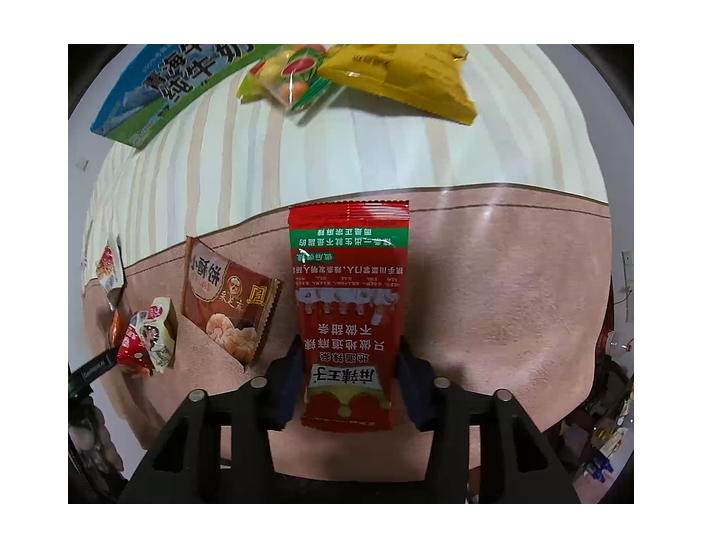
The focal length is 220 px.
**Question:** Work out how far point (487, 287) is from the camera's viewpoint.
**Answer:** 10.1 cm

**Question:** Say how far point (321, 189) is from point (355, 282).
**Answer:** 5.7 cm

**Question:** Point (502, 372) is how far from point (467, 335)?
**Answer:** 3.9 cm

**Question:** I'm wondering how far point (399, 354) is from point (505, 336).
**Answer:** 6.7 cm

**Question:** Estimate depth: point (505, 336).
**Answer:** 10.0 cm

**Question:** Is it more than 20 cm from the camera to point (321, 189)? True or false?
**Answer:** False

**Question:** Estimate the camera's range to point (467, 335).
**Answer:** 10.5 cm

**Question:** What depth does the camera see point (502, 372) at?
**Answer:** 10.1 cm

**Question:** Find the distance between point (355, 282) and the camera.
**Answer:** 9.2 cm

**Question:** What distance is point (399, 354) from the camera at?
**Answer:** 9.7 cm

